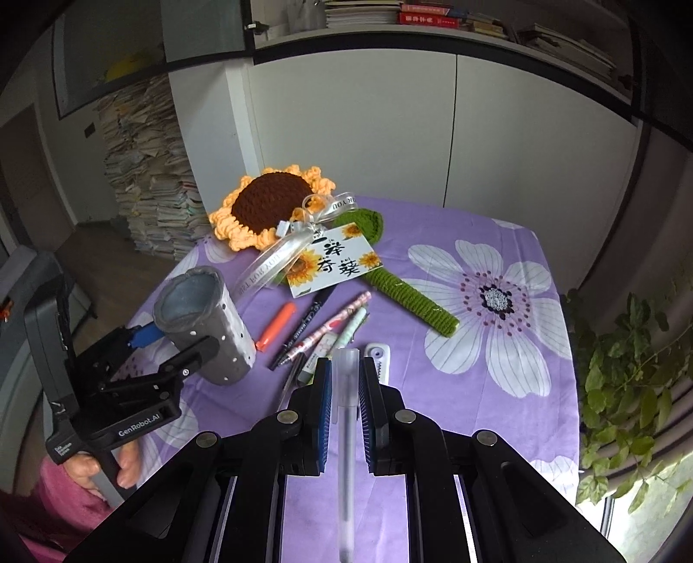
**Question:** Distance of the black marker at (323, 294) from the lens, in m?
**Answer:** About 0.312 meters.

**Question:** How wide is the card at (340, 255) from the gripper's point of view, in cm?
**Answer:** About 10.7 centimeters.

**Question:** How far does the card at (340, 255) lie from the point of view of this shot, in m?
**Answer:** About 0.321 meters.

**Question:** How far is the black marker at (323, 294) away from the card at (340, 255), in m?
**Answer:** About 0.052 meters.

